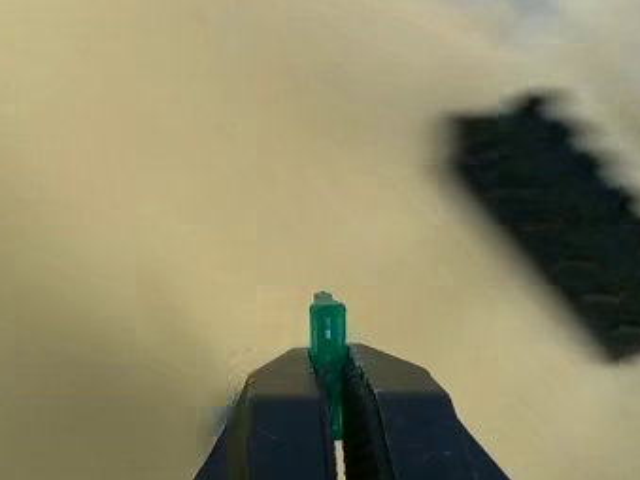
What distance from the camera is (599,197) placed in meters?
0.26

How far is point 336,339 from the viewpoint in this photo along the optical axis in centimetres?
9.2

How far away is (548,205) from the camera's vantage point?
10.26 inches

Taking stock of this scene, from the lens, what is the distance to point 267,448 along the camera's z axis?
6.7 centimetres

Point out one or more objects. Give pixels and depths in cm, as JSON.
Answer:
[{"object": "green-teal fuse", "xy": [327, 325], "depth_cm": 9.3}]

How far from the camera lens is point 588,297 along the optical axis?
26.0 cm

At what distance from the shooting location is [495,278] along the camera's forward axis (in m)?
0.26

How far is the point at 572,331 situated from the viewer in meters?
0.27

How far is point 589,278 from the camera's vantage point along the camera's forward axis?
0.26 metres
